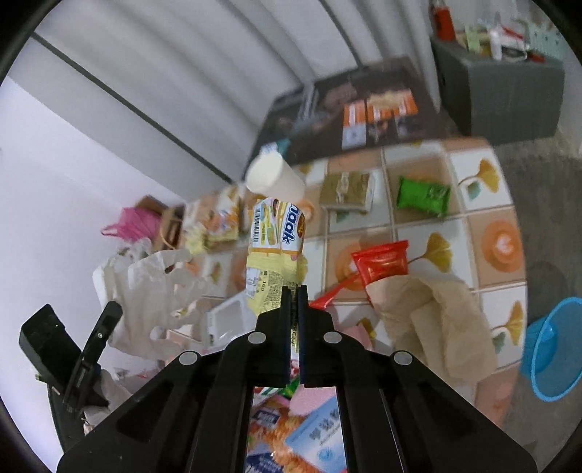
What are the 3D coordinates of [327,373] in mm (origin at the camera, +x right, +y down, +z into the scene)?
(10, 47, 66)

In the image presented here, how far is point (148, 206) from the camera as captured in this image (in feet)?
3.390

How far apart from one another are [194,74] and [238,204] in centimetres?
67.3

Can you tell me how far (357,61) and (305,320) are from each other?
725 millimetres

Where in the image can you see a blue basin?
(553, 349)

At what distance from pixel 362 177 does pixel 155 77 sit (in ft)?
3.094

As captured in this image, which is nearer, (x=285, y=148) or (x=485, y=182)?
(x=485, y=182)

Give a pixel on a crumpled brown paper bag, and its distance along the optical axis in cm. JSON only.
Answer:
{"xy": [437, 317], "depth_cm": 19.8}

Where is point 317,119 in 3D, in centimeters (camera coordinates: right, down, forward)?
(4.6, -28.7, 49.3)

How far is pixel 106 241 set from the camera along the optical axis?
3.059 ft

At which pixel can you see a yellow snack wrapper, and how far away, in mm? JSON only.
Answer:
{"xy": [275, 251], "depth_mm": 128}

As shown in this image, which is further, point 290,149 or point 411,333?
point 290,149

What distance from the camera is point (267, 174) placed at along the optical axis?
0.340 m

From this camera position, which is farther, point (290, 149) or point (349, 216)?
point (290, 149)

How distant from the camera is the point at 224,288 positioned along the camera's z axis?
14.93 inches

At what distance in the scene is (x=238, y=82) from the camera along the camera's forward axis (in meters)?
0.706

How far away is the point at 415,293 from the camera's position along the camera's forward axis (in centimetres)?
21.9

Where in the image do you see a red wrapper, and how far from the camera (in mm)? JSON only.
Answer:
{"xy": [382, 260], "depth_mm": 237}

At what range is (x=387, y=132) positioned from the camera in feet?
1.224

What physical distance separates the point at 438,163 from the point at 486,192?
0.078 metres

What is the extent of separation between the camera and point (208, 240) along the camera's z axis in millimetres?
443

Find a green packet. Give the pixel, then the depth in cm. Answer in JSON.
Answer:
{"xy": [422, 195], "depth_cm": 24.3}
